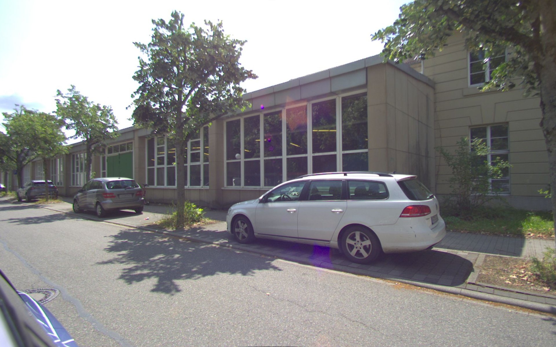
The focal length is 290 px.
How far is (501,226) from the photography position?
6723 millimetres

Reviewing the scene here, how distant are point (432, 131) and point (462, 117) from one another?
4.25 ft

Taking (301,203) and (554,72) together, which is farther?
(301,203)

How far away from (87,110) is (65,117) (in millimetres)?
1773

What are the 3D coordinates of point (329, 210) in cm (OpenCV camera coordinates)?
(96, 65, 501)

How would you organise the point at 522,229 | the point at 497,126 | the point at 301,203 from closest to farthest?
the point at 301,203 < the point at 522,229 < the point at 497,126

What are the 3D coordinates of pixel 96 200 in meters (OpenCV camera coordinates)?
(-7.41, 1.14, 12.10)

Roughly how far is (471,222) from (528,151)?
5.90 m

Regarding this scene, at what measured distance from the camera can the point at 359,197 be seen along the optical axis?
4767mm

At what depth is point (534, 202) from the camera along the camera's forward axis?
1050cm

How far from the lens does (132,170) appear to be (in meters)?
19.4

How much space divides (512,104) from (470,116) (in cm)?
137

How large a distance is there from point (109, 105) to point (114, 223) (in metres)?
8.80

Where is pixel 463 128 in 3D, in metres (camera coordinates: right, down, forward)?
(7.85, -1.78, 11.97)

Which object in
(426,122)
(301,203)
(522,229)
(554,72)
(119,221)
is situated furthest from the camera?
(426,122)

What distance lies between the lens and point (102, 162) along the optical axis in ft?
77.2

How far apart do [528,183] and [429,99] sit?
15.1ft

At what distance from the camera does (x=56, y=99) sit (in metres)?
15.0

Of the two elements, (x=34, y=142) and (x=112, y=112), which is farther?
(x=34, y=142)

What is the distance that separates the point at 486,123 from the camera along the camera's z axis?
11641 millimetres

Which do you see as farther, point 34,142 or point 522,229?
point 34,142

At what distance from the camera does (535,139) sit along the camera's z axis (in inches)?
415

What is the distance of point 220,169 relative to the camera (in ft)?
43.2
